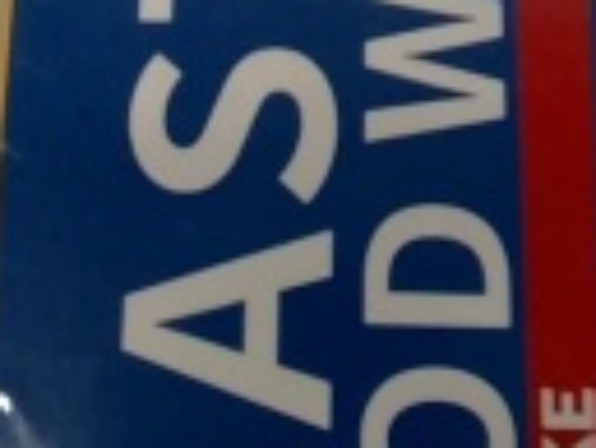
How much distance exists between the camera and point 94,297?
0.239ft

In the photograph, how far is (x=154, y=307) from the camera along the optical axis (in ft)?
0.239

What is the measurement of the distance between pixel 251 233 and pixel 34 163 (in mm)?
17

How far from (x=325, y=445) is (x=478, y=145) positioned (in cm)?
2.4

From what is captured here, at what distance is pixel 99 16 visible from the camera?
7.7 centimetres

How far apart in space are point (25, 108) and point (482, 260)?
3.6 centimetres

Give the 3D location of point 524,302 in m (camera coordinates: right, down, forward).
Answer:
(0.016, 0.005, 0.073)

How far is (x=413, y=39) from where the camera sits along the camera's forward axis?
0.252ft

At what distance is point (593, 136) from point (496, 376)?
0.019 m

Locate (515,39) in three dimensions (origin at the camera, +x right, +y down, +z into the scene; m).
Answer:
(0.016, -0.014, 0.077)

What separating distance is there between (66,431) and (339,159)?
28mm

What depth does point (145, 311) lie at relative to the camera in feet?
0.239

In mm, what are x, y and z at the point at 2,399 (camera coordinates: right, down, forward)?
(-21, 13, 72)

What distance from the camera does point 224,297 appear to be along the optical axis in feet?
0.239

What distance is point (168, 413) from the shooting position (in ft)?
0.234

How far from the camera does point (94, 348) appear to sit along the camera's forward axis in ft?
0.237

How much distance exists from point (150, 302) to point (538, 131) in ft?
0.102

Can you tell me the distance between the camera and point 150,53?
77 mm
